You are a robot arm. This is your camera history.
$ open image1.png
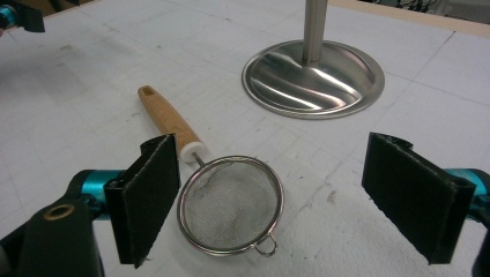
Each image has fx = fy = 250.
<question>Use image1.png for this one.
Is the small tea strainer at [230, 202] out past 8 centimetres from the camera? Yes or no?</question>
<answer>yes</answer>
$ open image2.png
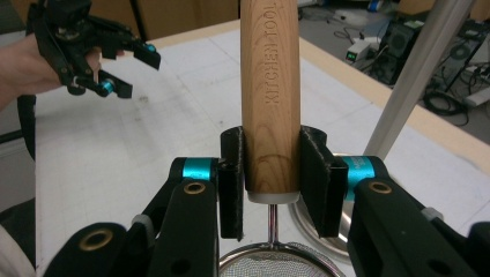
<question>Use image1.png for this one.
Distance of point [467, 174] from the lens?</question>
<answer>Roughly 7.1 centimetres from the viewpoint.</answer>
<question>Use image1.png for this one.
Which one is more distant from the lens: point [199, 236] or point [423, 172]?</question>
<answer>Point [199, 236], it's more distant.</answer>
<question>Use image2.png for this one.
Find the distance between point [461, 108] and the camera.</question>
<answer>It's about 137.9 centimetres away.</answer>
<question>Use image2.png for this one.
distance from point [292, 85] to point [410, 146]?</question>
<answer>Approximately 35.3 centimetres.</answer>
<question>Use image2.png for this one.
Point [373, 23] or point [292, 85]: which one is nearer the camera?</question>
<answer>Point [292, 85] is closer to the camera.</answer>
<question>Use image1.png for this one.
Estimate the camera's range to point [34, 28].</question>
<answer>24.2 centimetres from the camera.</answer>
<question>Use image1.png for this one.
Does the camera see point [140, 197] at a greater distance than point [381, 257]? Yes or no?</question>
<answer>no</answer>
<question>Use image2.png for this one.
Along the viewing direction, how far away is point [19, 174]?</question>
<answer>Depth: 129.0 centimetres.</answer>
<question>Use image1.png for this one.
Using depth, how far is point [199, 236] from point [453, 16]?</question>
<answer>It comes to 211.9 centimetres.</answer>
